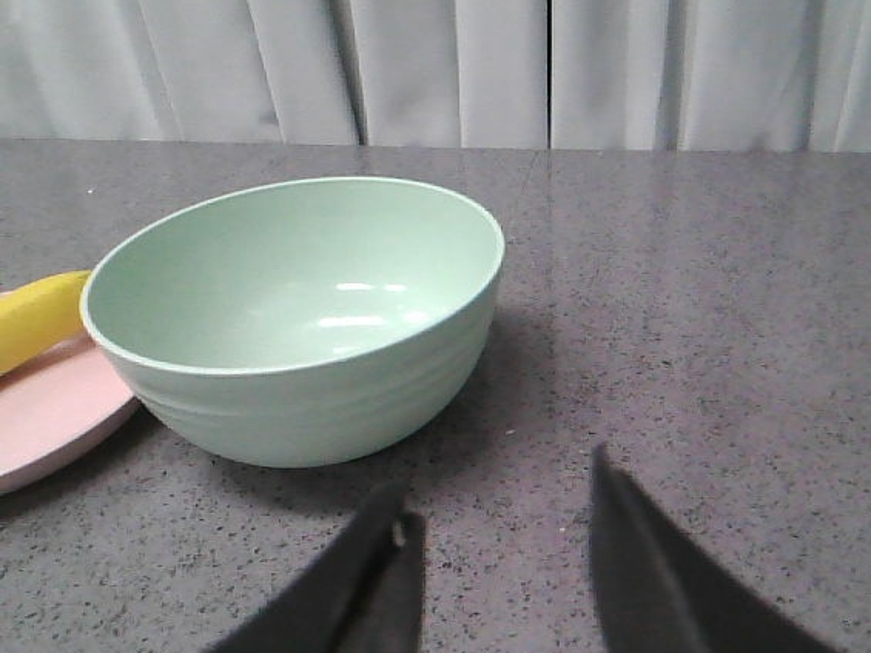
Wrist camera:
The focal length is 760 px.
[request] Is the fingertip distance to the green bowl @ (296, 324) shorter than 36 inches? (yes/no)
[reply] yes
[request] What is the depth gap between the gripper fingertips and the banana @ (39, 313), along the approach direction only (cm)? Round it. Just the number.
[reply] 33
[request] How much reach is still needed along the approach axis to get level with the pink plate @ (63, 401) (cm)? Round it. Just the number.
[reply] 30
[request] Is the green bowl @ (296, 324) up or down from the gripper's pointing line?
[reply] down
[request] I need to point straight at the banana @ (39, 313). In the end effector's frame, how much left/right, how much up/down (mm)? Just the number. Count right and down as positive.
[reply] [-273, 82]
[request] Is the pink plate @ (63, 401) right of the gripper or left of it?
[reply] left
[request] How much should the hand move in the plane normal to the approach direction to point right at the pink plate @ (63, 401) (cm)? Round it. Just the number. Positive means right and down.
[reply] [-25, 12]
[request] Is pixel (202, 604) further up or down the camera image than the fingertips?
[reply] down
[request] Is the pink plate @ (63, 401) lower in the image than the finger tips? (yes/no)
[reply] no
